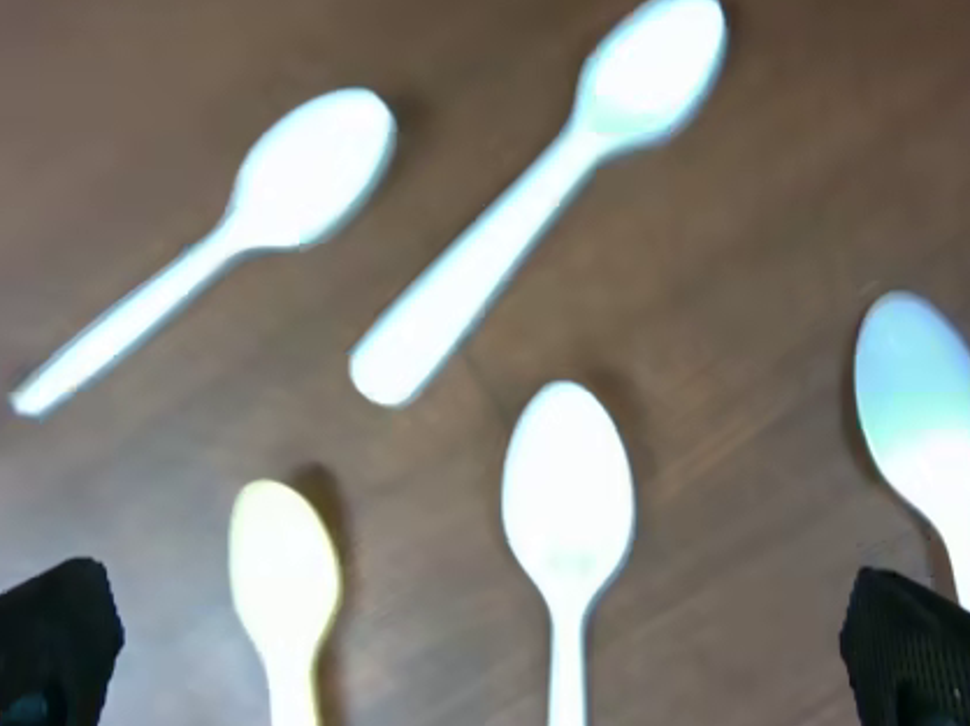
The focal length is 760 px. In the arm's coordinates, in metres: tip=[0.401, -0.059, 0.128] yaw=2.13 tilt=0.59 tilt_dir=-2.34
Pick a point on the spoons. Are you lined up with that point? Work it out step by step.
Spoons: pixel (569, 488)
Spot straight below the gripper: (549, 502)
Offset right in the image ≈ 0.006 m
Offset up in the image ≈ 0.004 m
Image right, in the arm's axes = (cos(yaw), sin(yaw)) = (cos(2.13), sin(2.13)) = (-0.531, 0.848)
Image up, in the arm's axes = (-sin(yaw), cos(yaw)) = (-0.848, -0.531)
Move = offset right × image right + offset up × image up = 0.006 × (-0.531, 0.848) + 0.004 × (-0.848, -0.531) = (-0.007, 0.003) m
Target = tip + move = (0.401, -0.059) + (-0.007, 0.003) = (0.394, -0.056) m
Length of the move = √((-0.007)² + 0.003²) = 0.008 m
Lined up (within 0.02 m)? 0.008 < 0.02, so yes
